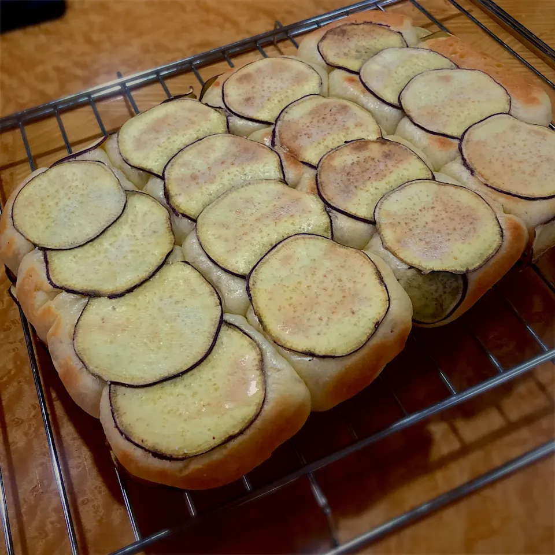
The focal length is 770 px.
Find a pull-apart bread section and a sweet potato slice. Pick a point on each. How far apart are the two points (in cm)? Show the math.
Pull-apart bread section: pixel (209, 413), depth ≈ 24.1 cm
Sweet potato slice: pixel (195, 401), depth ≈ 24.3 cm
Gap in the image plane ≈ 0.6 cm
Depth gap = 24.3 − 24.1 = 0.2 cm
Distance = √(gap in the image plane² + depth gap²) = √(0.6² + 0.2²) = 0.6 cm
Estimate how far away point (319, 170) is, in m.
0.296
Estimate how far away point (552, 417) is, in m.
0.283
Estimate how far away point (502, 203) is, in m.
0.283
